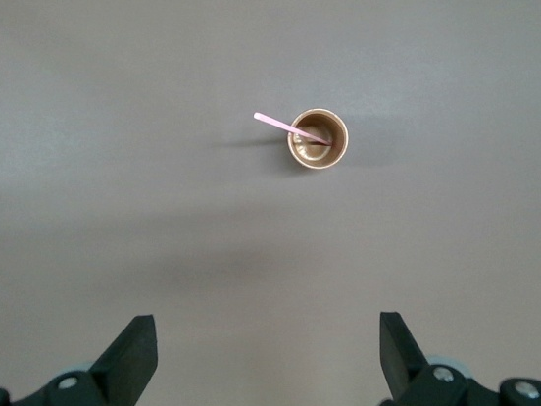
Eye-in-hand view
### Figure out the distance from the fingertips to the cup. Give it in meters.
0.439 m

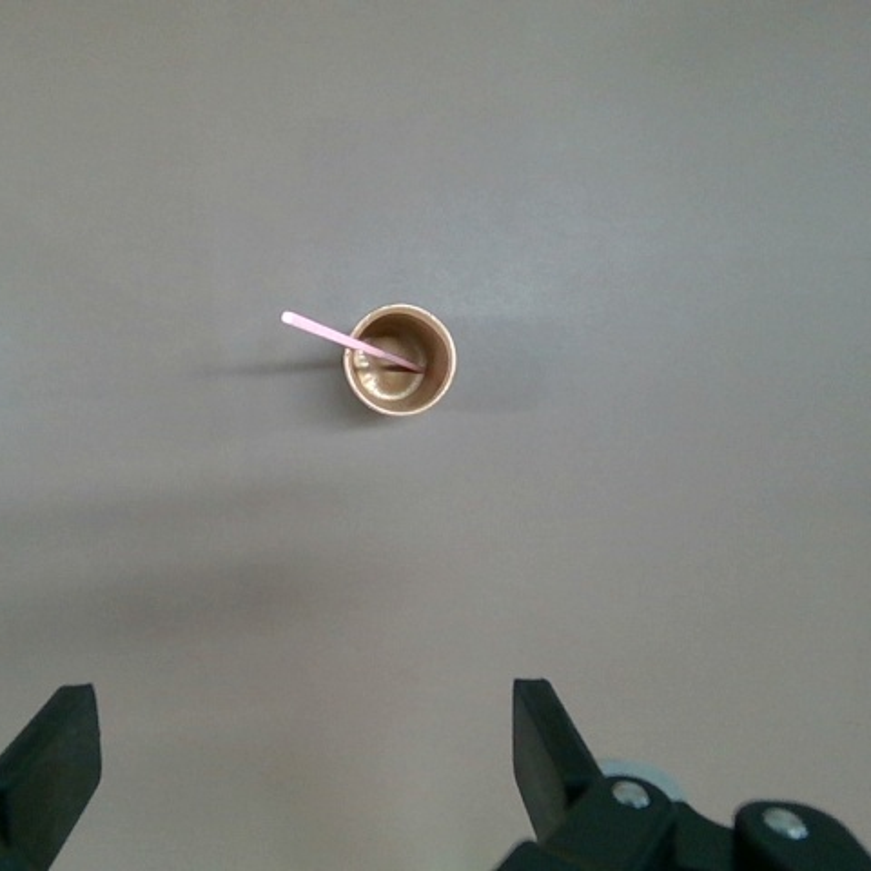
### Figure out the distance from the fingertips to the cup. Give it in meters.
0.445 m

